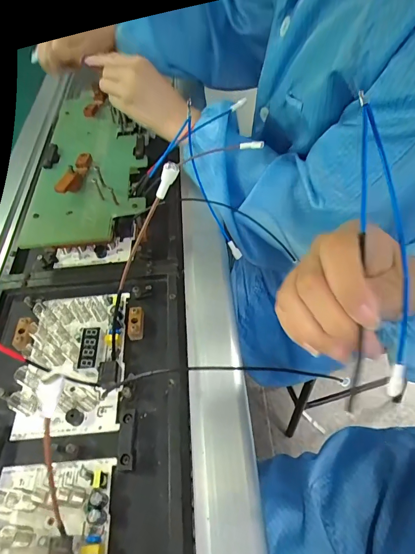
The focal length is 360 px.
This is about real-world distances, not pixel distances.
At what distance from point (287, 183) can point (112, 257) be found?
0.212 metres

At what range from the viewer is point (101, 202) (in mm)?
402

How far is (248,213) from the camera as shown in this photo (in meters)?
0.412

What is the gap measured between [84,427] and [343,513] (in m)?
0.291

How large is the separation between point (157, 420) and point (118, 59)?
15.96 inches

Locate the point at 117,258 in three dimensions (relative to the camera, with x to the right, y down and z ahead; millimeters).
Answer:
(-102, -20, 407)

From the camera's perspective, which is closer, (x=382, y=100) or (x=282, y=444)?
(x=382, y=100)

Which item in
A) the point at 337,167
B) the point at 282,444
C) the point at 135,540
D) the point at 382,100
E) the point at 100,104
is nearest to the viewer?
the point at 135,540

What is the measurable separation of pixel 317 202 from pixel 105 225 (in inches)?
8.74

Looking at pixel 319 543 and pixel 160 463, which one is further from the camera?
pixel 319 543

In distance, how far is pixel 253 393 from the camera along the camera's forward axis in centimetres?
103.5

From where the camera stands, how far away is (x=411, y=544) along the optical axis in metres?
0.326

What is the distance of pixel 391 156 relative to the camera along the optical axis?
0.321 m

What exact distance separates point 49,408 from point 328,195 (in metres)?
0.323

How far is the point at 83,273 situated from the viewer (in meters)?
0.394

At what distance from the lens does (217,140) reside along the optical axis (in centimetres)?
40.4

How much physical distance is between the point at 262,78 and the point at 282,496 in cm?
51.3

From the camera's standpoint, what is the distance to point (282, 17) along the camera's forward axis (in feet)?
1.284

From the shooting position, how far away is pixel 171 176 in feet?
0.733

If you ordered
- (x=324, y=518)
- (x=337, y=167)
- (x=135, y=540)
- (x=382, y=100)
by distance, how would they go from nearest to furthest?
1. (x=135, y=540)
2. (x=382, y=100)
3. (x=337, y=167)
4. (x=324, y=518)

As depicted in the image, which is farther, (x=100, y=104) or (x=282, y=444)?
(x=282, y=444)

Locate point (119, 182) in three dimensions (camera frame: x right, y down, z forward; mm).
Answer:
(-104, -111, 424)

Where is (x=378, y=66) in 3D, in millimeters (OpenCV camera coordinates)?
(145, -179, 305)
